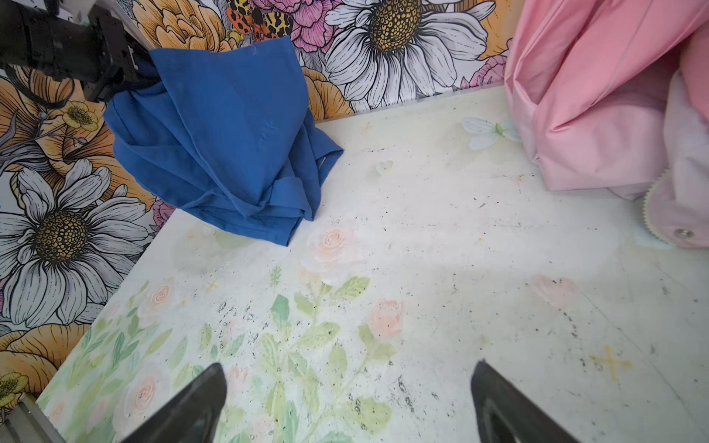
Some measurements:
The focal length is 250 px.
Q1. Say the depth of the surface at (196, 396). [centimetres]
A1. 7.5

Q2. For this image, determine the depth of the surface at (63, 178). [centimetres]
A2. 54.1

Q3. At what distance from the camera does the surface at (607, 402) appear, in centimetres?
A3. 20.0

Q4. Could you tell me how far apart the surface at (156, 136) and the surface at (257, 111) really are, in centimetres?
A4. 15.0

